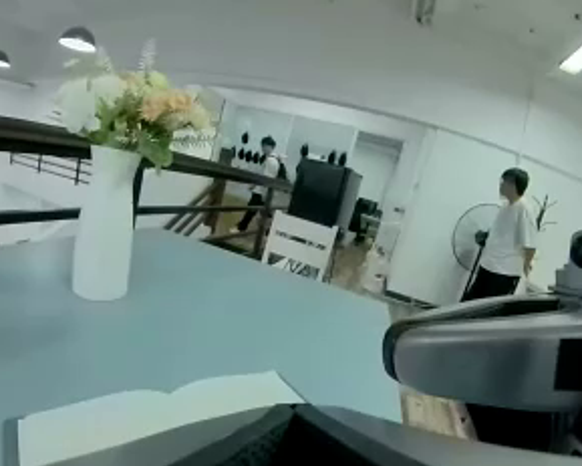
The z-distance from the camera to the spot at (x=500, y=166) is 312 centimetres.
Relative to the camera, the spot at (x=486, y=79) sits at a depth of 307 centimetres.
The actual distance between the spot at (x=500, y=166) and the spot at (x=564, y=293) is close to 385 centimetres.
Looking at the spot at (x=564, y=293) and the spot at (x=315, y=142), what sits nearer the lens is the spot at (x=564, y=293).
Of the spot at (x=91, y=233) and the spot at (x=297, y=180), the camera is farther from the spot at (x=297, y=180).
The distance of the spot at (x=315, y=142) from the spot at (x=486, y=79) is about 275 centimetres.
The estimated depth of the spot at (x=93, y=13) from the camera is 368 centimetres.
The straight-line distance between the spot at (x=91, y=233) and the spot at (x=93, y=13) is 549 centimetres.
